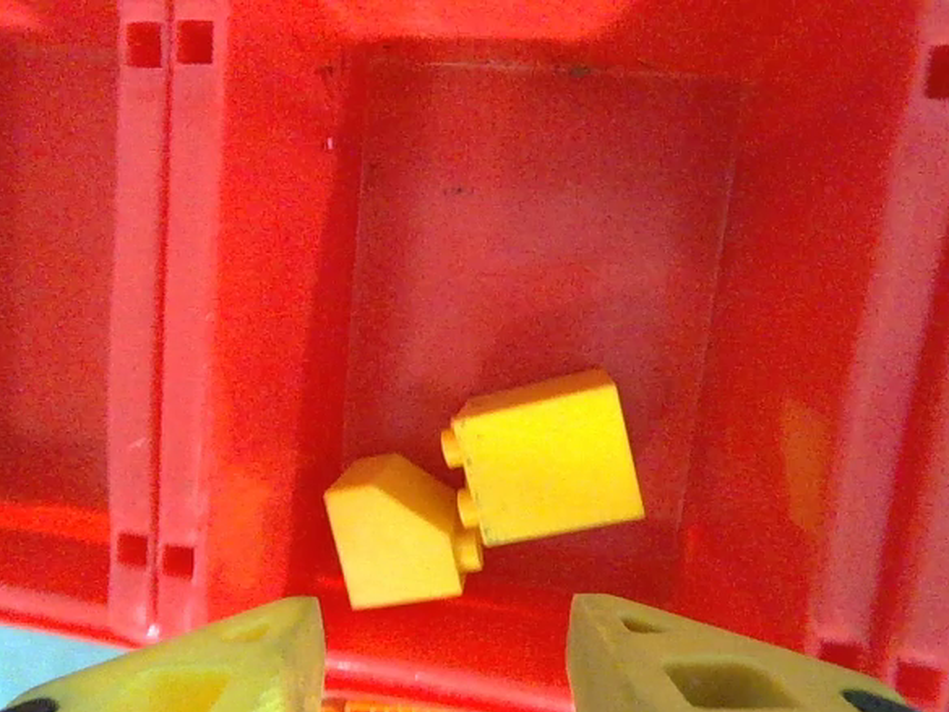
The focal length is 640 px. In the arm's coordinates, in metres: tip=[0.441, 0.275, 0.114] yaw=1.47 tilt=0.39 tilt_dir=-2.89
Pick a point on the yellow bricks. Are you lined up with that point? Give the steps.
Yellow bricks: pixel (547, 454)
Where the gripper would land: (477, 513)
Error right in the picture ≈ 0.017 m
Error up in the picture ≈ 0.015 m
Picture right, in the arm's axes = (cos(yaw), sin(yaw)) = (cos(1.47), sin(1.47)) = (0.101, 0.995)
Picture up, in the arm's axes = (-sin(yaw), cos(yaw)) = (-0.995, 0.101)
Move = error right × picture right + error up × picture up = 0.017 × (0.101, 0.995) + 0.015 × (-0.995, 0.101) = (-0.013, 0.018) m
Target = tip + move = (0.441, 0.275) + (-0.013, 0.018) = (0.428, 0.293) m
Distance to move = √((-0.013)² + 0.018²) = 0.022 m
Lined up (within 0.02 m)? 0.022 ≥ 0.02, so no
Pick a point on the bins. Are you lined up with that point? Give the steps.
Bins: pixel (247, 325)
Where the gripper would land: (477, 513)
Error right in the picture ≈ -0.040 m
Error up in the picture ≈ 0.045 m
Picture right, in the arm's axes = (cos(yaw), sin(yaw)) = (cos(1.47), sin(1.47)) = (0.101, 0.995)
Picture up, in the arm's axes = (-sin(yaw), cos(yaw)) = (-0.995, 0.101)
Move = error right × picture right + error up × picture up = -0.040 × (0.101, 0.995) + 0.045 × (-0.995, 0.101) = (-0.049, -0.035) m
Target = tip + move = (0.441, 0.275) + (-0.049, -0.035) = (0.392, 0.240) m
Distance to move = √((-0.049)² + (-0.035)²) = 0.060 m
Lined up (within 0.02 m)? 0.060 ≥ 0.02, so no
